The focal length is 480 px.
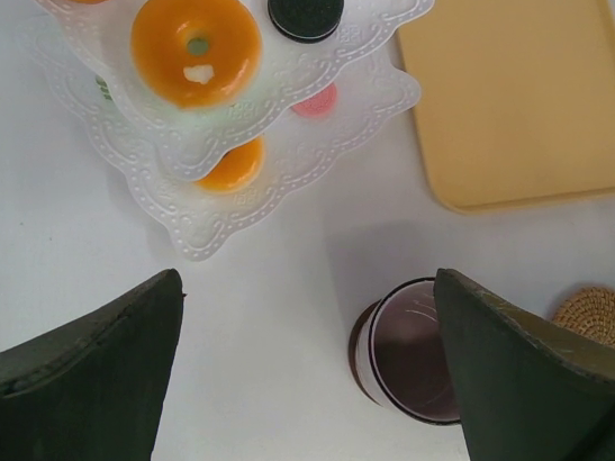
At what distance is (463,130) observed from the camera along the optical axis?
43.3 cm

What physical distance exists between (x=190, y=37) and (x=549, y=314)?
1.171 feet

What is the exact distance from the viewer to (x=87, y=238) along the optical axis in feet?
1.252

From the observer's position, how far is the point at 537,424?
0.082 metres

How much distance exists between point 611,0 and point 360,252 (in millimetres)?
373

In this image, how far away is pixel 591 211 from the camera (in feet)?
1.420

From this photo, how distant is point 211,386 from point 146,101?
22.0 cm

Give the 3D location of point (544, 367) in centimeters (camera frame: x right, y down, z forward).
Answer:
(3.9, 2.3, 8.0)

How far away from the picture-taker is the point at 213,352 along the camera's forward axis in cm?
37.6

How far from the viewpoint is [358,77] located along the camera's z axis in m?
0.428

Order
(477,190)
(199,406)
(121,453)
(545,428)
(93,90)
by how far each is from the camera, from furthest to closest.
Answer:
(477,190) > (93,90) > (199,406) > (121,453) > (545,428)

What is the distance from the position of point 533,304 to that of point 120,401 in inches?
15.28

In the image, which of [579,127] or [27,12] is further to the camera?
[579,127]

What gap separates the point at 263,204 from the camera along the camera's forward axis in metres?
0.392

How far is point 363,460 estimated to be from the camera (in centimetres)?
37.3

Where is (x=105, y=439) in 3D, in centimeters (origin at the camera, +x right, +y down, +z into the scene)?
(-3.9, 4.0, 9.4)

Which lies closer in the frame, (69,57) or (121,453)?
(121,453)

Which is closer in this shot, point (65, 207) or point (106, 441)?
point (106, 441)

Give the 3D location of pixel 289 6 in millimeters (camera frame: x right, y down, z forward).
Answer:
(-11, -133, 283)

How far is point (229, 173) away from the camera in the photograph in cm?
37.2

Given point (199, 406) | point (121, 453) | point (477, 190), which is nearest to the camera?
point (121, 453)

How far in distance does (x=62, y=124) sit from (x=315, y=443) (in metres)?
0.327
